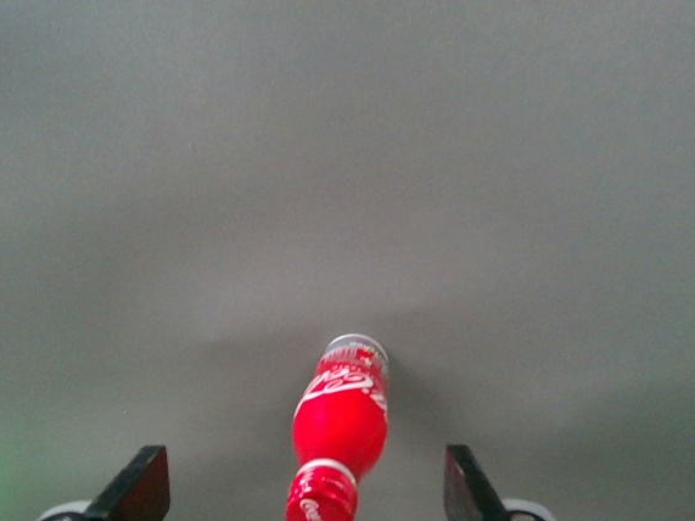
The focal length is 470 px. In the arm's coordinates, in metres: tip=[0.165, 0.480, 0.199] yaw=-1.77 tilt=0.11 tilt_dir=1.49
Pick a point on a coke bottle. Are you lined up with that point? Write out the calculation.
Coke bottle: pixel (338, 438)
Going straight down, the gripper lands at: (347, 324)
Gap right in the image ~ 0.007 m
Gap up in the image ~ -0.020 m
Image right, in the arm's axes = (cos(yaw), sin(yaw)) = (cos(-1.77), sin(-1.77)) = (-0.198, -0.980)
Image up, in the arm's axes = (-sin(yaw), cos(yaw)) = (0.980, -0.198)
Move = gap right * image right + gap up * image up = 0.007 * (-0.198, -0.980) + (-0.020) * (0.980, -0.198) = (-0.021, -0.003) m
New position = tip + move = (0.165, 0.480) + (-0.021, -0.003) = (0.144, 0.477) m
Length of the move = sqrt((-0.021)**2 + (-0.003)**2) = 0.021 m
Lined up (within 0.02 m)? 0.021 >= 0.02, so no
